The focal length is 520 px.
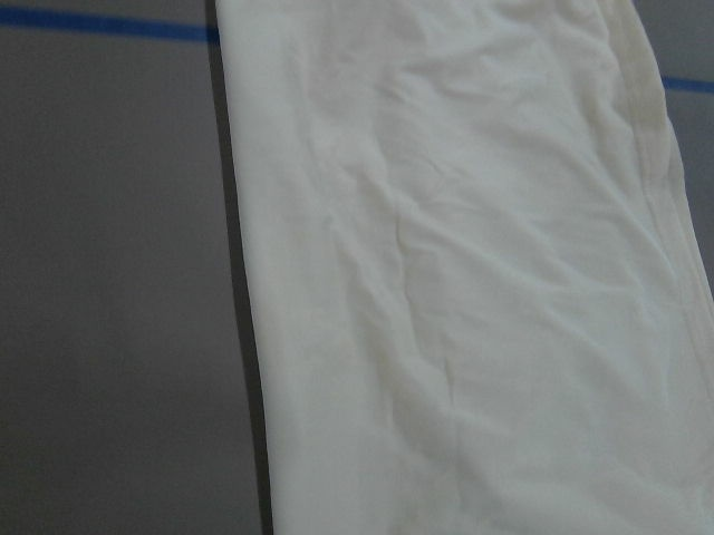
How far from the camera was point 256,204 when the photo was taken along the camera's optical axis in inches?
9.60

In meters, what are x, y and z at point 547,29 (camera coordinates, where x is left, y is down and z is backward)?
(-0.125, -0.159, -0.342)

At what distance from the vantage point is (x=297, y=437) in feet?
0.747

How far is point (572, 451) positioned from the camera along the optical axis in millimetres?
274

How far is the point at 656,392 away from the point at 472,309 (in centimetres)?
13.4

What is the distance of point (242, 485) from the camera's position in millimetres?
221

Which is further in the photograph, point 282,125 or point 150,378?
point 282,125

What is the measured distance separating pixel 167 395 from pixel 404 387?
4.16 inches

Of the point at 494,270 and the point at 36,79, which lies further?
the point at 494,270

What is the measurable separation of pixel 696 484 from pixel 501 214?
7.85 inches

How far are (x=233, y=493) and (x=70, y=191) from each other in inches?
5.76

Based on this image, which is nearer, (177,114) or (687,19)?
(177,114)

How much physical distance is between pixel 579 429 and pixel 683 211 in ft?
0.571

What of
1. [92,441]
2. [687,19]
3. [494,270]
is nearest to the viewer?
[92,441]

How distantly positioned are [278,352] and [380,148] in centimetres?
12.0

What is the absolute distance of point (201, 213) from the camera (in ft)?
0.782

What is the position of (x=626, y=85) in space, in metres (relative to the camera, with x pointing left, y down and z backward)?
(-0.185, -0.128, -0.357)

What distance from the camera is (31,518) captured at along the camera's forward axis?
19.3 centimetres

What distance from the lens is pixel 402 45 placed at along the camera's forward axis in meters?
0.293

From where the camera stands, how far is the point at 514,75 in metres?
0.319

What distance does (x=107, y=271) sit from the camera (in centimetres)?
22.0

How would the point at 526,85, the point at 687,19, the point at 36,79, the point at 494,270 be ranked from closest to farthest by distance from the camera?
the point at 36,79, the point at 494,270, the point at 526,85, the point at 687,19

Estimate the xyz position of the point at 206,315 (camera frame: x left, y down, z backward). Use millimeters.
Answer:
(67, 20, -230)
